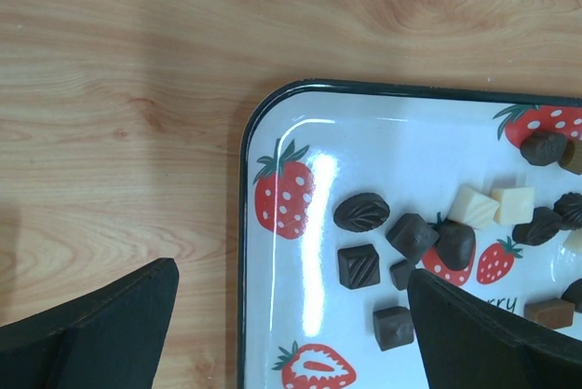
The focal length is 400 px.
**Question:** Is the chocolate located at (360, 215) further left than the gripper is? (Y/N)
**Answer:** N

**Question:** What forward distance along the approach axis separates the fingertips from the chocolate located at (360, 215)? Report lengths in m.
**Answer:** 0.090 meters

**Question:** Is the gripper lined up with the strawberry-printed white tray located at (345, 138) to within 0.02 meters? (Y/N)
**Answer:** N

